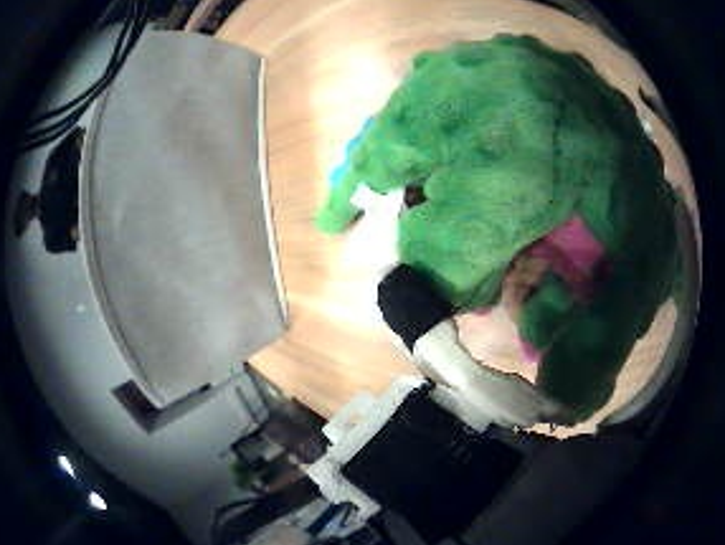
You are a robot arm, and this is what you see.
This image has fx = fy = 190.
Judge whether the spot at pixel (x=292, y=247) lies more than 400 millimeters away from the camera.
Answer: no
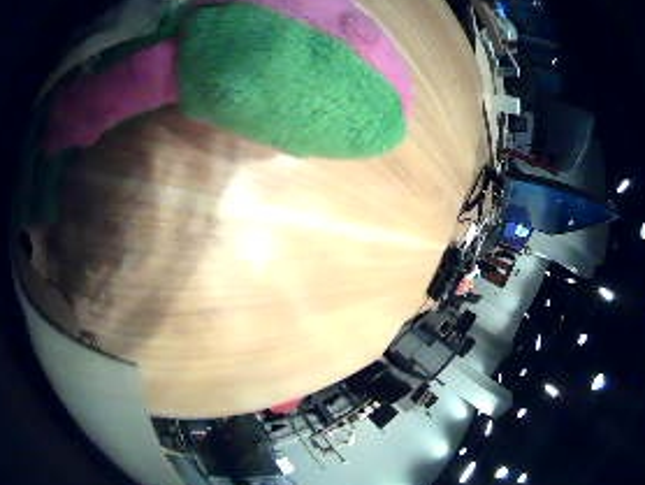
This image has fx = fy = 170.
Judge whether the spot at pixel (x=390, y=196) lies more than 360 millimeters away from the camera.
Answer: no
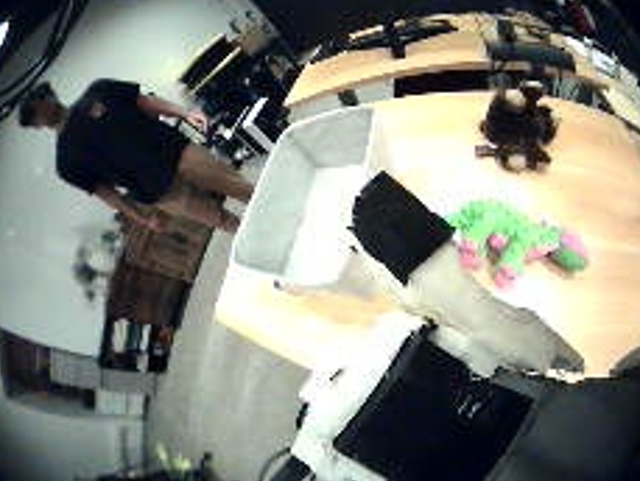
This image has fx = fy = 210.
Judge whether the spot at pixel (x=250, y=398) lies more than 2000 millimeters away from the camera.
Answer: no
